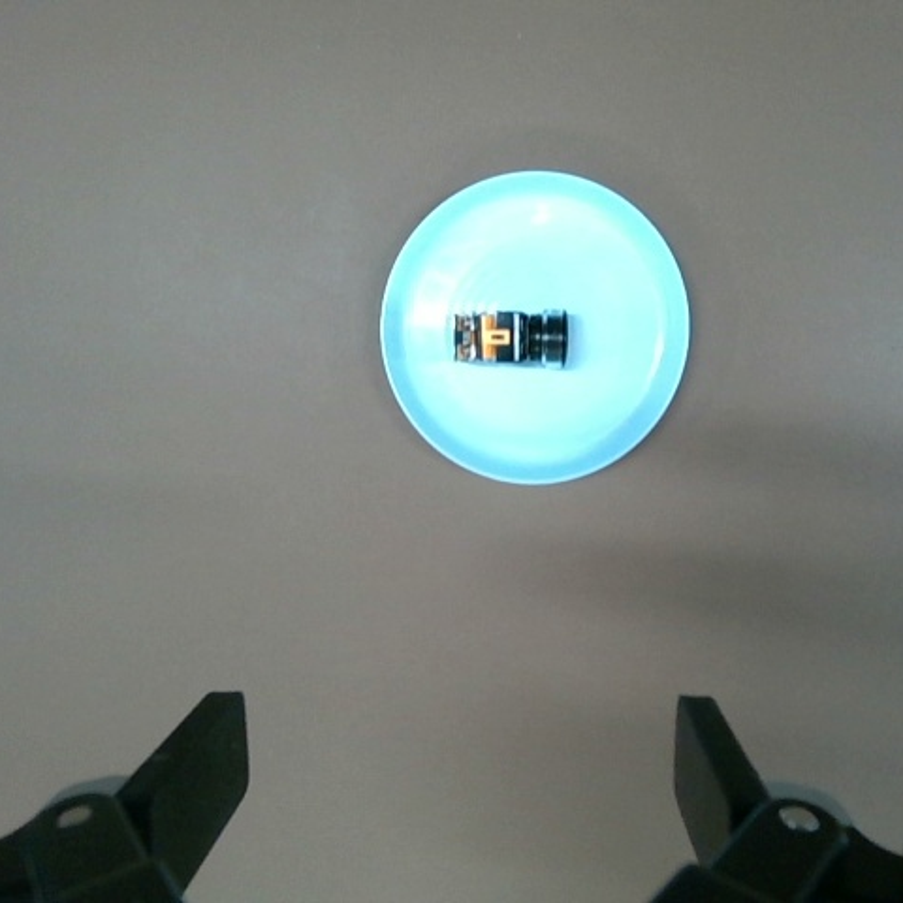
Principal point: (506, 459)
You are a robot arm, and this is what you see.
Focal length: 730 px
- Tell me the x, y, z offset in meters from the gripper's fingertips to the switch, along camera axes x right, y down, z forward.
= 0.012, -0.131, 0.257
